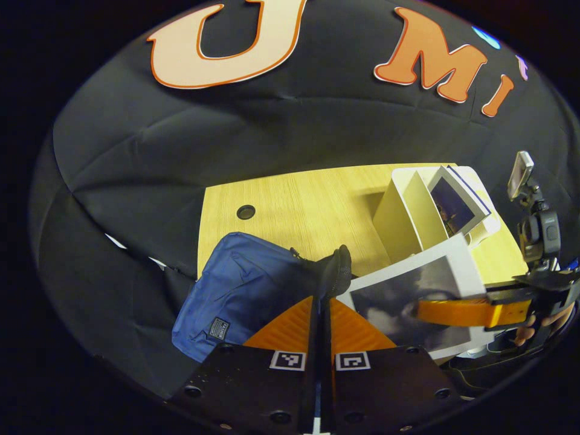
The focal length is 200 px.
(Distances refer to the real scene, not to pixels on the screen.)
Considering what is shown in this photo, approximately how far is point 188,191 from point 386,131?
687 mm

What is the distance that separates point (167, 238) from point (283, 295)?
60.9 centimetres

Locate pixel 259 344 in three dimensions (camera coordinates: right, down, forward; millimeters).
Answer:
(-19, 73, 79)

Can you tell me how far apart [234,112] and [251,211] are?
334mm

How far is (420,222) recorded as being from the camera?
1.332 feet

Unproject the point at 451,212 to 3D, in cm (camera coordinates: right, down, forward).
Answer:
(37.0, -1.8, 33.6)

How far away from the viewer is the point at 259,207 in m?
0.599

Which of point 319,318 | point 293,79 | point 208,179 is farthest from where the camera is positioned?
point 208,179

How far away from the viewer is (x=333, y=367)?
0.057 m

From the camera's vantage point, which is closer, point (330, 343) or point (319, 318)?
point (330, 343)

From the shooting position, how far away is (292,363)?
6.0 cm

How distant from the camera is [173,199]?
0.591 metres

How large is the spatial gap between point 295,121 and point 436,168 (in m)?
0.401

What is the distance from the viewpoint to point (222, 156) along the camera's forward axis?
0.519 m

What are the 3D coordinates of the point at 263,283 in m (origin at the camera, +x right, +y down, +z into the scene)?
(-0.053, 0.140, 0.344)

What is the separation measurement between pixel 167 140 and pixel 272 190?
382mm

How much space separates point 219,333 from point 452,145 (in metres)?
0.989

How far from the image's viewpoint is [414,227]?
331 mm

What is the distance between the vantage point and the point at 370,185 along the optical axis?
0.620 m

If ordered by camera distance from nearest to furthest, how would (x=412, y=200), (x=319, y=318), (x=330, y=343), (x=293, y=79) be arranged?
(x=330, y=343), (x=319, y=318), (x=293, y=79), (x=412, y=200)

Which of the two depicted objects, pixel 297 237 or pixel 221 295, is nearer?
pixel 221 295

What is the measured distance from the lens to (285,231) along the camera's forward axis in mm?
537

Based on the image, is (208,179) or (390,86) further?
(208,179)
